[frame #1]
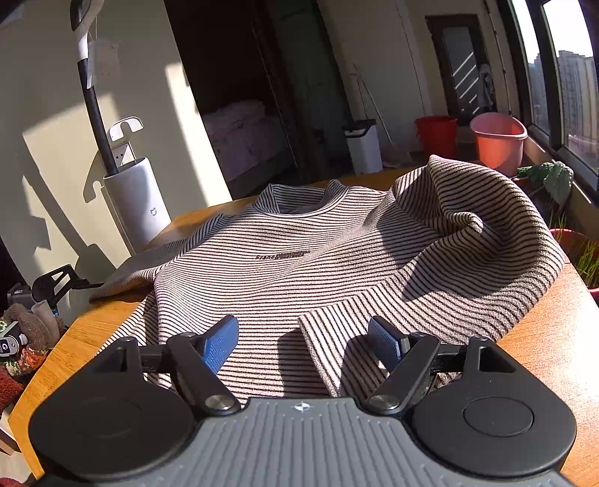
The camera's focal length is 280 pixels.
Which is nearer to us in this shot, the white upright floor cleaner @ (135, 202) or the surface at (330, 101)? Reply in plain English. Should be the white upright floor cleaner @ (135, 202).
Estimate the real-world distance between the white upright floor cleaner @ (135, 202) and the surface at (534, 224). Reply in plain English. About 57.7 cm, straight-line.
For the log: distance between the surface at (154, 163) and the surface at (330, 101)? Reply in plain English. It comes to 177.6 cm.
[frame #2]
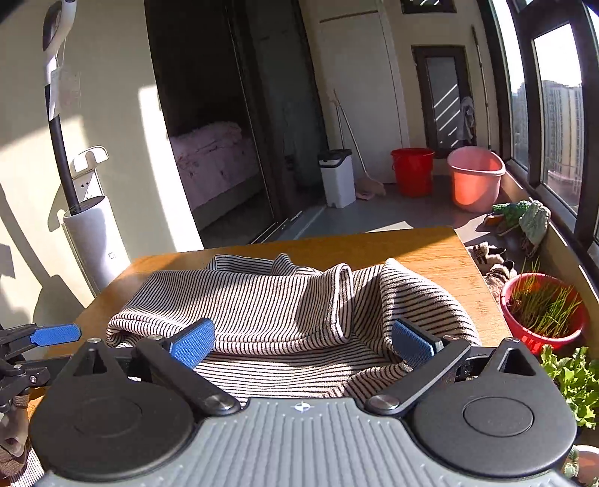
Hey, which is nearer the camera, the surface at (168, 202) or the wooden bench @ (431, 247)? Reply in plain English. Pretty sure it's the wooden bench @ (431, 247).
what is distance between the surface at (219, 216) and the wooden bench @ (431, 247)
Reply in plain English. Roughly 184.9 cm.
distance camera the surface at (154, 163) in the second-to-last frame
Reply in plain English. The surface at (154, 163) in the second-to-last frame sits about 71.9 cm away.
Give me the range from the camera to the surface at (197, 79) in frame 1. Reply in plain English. About 143.8 cm from the camera.
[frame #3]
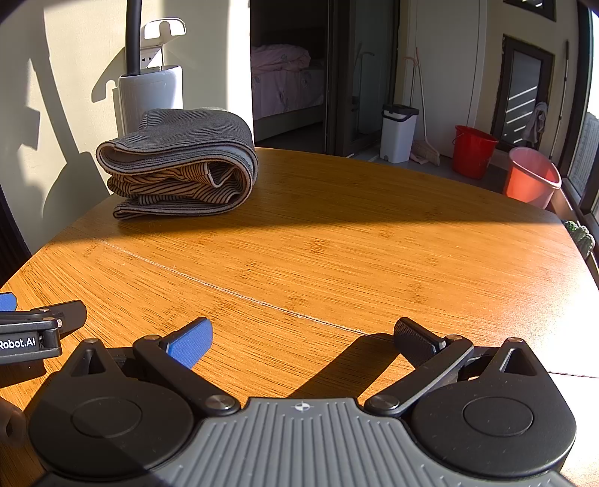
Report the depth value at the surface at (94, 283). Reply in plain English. It's about 18.0 cm away.
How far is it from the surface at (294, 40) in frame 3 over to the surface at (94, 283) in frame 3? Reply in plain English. Somewhere around 204.3 cm.
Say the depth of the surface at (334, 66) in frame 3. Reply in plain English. The depth is 124.8 cm.
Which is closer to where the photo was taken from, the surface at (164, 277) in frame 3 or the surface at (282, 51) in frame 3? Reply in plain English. The surface at (164, 277) in frame 3.
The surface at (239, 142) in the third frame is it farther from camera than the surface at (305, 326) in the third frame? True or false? True
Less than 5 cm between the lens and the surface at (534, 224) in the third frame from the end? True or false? False
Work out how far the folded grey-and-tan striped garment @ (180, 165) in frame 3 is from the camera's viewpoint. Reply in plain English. The camera is 21.5 cm from the folded grey-and-tan striped garment @ (180, 165) in frame 3.
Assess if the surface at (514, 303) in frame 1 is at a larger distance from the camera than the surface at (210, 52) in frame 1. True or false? False
